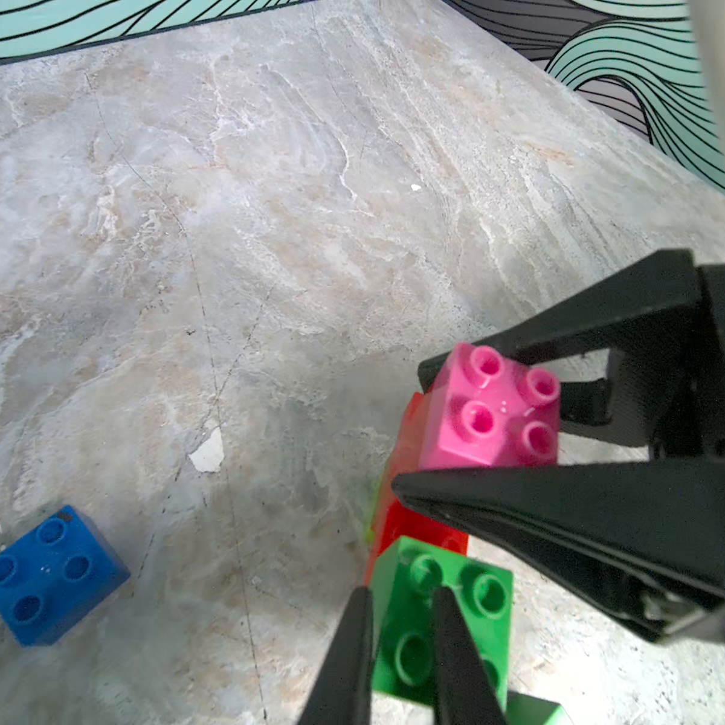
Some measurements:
Operator: In order to align with the blue brick located at (48, 580), should the arm translate left or right?
Robot: left
Operator: What left/right and up/down correction puts the green brick located at (418, 567) dead ahead of the jaws? Measure in inches.
Robot: right by 0.2, up by 0.3
Operator: How far is the pink brick located at (495, 399) laterally from where the fingertips are? Measure in inches.
Robot: right by 1.0
Operator: would 0.7 inches of forward travel leave the gripper short of the blue brick located at (48, 580)
Reply YES or NO.
Robot: YES.
Operator: How much reach is still needed along the approach axis to get level with the pink brick located at (495, 399)? Measure in inches. Digits only.
Robot: 1.0
Operator: What's the range from the camera to the green brick located at (418, 567)? Measure in inches. Digits only.
Robot: 3.7
